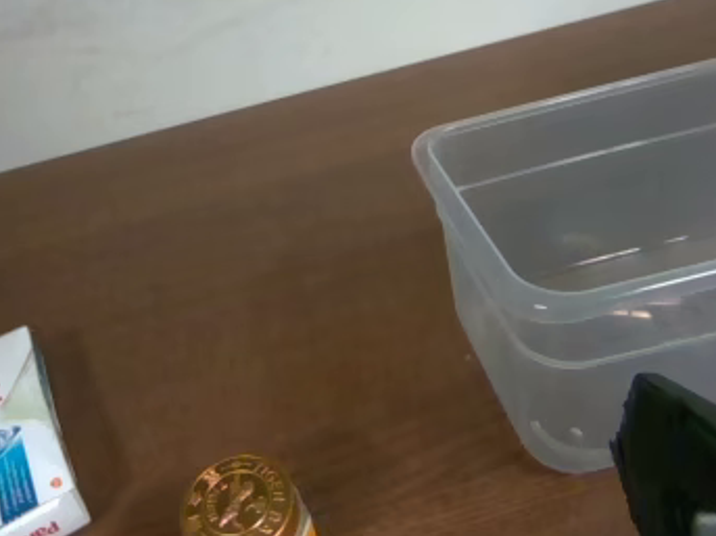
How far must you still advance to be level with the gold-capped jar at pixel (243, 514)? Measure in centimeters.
Approximately 7.7 centimeters
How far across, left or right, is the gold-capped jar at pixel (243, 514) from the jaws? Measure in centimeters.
Left 1.7 centimeters
